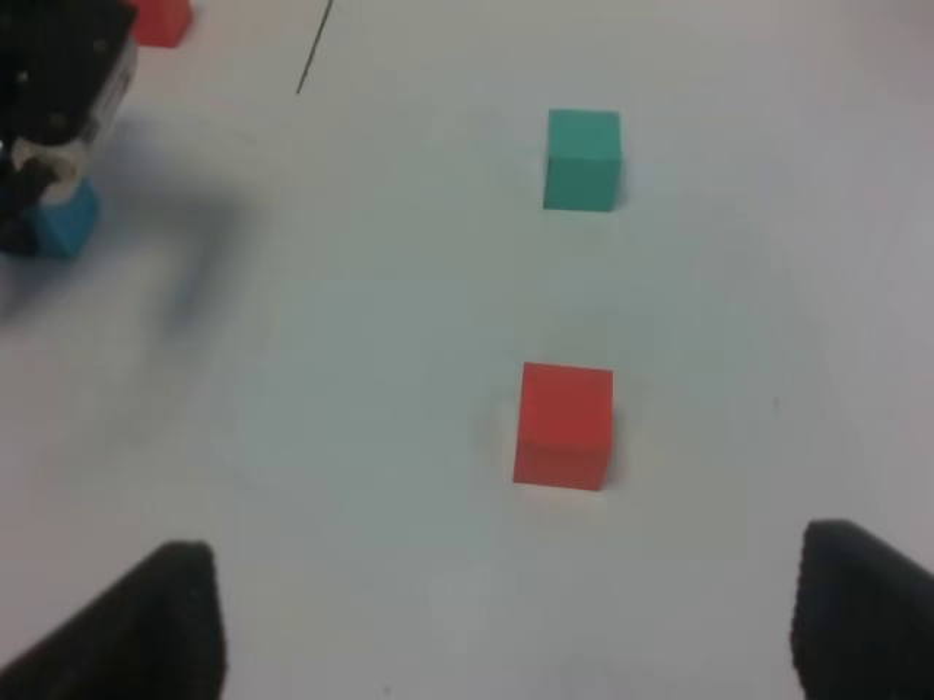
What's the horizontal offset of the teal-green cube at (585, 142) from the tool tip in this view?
Compared with the fingertips, the teal-green cube at (585, 142) sits off to the side by 75 mm right.
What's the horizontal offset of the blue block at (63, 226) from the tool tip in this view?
Compared with the fingertips, the blue block at (63, 226) sits off to the side by 207 mm left.
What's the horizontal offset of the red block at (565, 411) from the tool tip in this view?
Compared with the fingertips, the red block at (565, 411) sits off to the side by 46 mm right.
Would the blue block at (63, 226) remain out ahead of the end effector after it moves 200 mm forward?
yes
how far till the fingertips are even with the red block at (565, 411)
The fingertips would draw level with the red block at (565, 411) after a forward move of 240 mm.
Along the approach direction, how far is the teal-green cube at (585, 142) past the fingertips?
The teal-green cube at (585, 142) lies ahead of the gripper tips, along the gripper axis, by 404 mm.
